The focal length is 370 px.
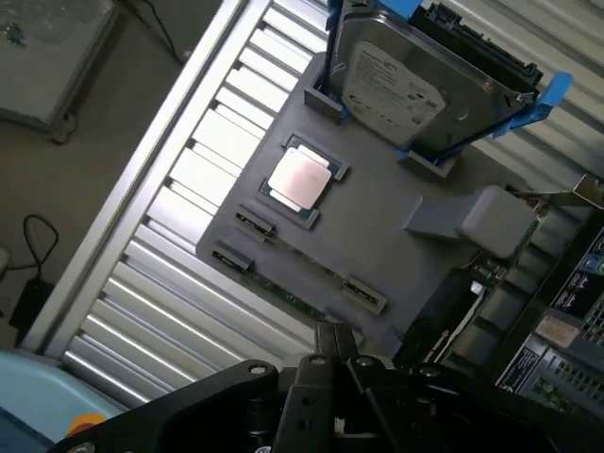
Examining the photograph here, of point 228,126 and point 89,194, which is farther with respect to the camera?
point 89,194

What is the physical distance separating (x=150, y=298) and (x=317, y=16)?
0.292m

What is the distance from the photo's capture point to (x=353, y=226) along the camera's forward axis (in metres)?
0.318

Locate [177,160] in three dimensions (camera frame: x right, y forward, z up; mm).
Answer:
(-110, 332, 63)

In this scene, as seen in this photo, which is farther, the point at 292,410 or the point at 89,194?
the point at 89,194

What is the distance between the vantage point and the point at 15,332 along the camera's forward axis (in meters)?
1.234

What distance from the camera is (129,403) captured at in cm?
34.0

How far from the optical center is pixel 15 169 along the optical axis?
3.972 feet

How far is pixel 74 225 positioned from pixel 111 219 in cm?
105.2

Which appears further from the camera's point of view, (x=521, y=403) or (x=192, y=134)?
(x=192, y=134)

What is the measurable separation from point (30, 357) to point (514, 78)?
1.294 ft

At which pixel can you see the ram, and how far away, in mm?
(295,299), 324 mm

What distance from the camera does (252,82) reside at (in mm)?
325

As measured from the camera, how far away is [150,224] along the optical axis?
33.6 cm

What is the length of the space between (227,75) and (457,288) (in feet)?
0.847

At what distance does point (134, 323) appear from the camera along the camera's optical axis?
0.338 m

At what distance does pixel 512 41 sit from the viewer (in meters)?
0.318

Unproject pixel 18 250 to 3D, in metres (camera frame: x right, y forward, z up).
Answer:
(-0.942, 1.224, -0.066)
